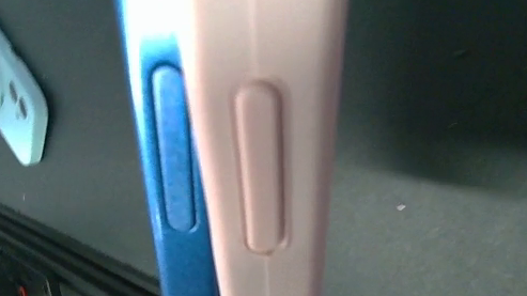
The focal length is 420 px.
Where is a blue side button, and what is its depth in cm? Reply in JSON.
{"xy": [168, 79], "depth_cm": 5.2}
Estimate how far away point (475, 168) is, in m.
0.146
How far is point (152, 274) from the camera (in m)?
0.300
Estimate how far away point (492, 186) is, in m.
0.144
